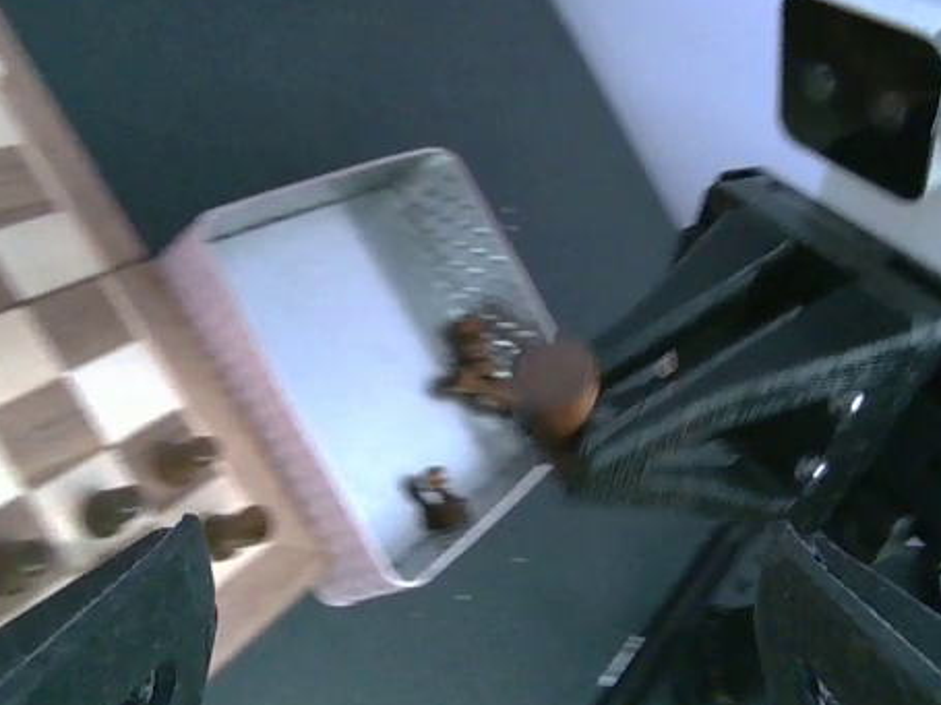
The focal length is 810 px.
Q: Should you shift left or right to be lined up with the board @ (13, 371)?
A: left
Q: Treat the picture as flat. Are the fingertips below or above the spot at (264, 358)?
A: below
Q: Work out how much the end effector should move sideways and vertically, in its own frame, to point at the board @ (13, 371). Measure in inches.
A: left by 6; down by 3
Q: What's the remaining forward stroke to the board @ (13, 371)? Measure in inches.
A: 6
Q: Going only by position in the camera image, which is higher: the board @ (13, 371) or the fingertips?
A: the board @ (13, 371)
